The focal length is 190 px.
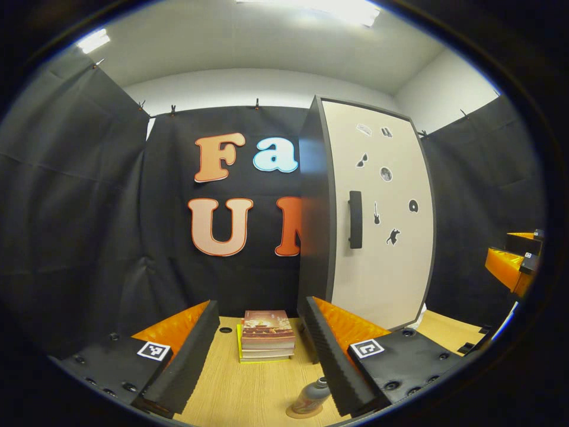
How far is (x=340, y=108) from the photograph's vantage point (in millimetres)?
508

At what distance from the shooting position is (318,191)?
22.47 inches

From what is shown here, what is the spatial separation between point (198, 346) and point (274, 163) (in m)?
1.009

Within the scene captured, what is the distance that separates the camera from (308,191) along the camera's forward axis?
2.341 feet

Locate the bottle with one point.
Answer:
(312,399)

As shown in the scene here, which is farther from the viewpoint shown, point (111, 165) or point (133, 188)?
point (133, 188)

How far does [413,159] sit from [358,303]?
0.536 meters

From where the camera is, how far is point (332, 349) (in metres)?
0.073

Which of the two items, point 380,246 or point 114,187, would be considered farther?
point 114,187

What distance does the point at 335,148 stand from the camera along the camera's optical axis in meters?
0.483

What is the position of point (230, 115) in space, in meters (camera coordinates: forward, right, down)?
(1.017, -0.316, -0.698)

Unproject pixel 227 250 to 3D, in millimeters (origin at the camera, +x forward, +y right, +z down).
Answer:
(903, -277, 208)

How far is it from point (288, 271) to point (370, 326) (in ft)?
2.815

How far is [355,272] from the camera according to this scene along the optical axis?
1.472ft

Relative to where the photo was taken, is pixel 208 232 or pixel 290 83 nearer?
pixel 208 232

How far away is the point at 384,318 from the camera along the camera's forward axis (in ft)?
1.501

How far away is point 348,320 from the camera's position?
104 mm

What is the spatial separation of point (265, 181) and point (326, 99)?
0.572 m
